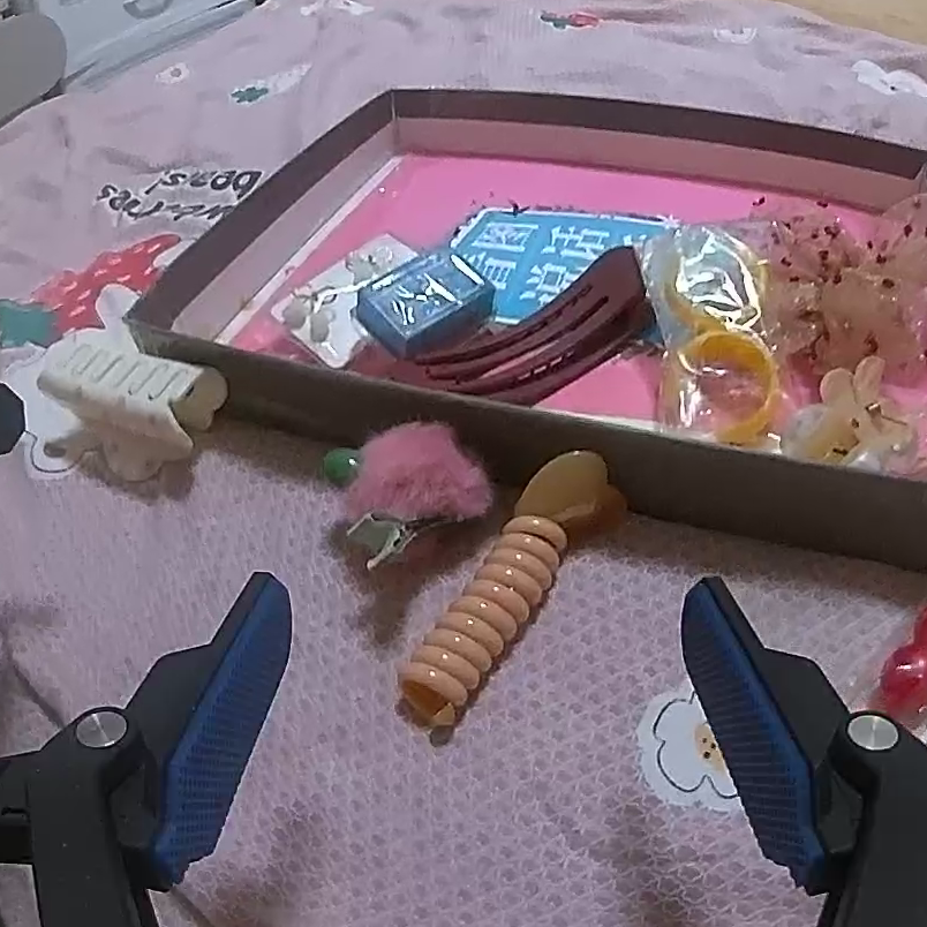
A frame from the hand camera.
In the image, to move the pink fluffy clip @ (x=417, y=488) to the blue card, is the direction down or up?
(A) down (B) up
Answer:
B
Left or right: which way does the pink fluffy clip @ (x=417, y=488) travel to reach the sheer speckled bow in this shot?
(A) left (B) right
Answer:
B
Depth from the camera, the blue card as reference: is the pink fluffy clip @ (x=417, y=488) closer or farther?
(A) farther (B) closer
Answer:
B
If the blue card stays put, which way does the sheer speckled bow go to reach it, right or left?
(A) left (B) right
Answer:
A
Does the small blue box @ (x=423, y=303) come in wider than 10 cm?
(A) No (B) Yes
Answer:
A
